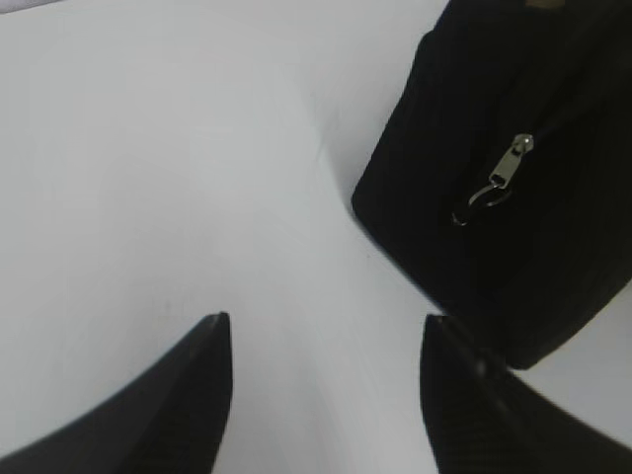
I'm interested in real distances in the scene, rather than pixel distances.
[INFO] measured distance pixel [159, 455] to pixel [533, 149]: 20.0 cm.
[INFO] pixel [623, 175] observed depth: 19.6 cm.
[INFO] distance from camera to pixel [533, 149]: 21.9 cm.
[INFO] distance from camera to pixel [598, 228]: 21.7 cm.
[INFO] pixel [159, 455] distance from lens: 7.3 cm.
